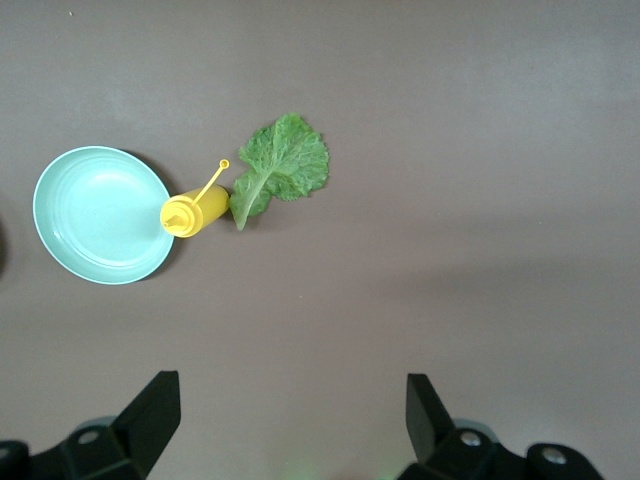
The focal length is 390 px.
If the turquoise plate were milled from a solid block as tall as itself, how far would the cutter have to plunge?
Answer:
about 2 cm
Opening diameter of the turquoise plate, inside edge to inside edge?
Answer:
about 19 cm
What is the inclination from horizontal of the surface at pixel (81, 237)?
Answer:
about 5 deg
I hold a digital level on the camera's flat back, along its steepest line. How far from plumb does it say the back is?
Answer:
about 76 deg
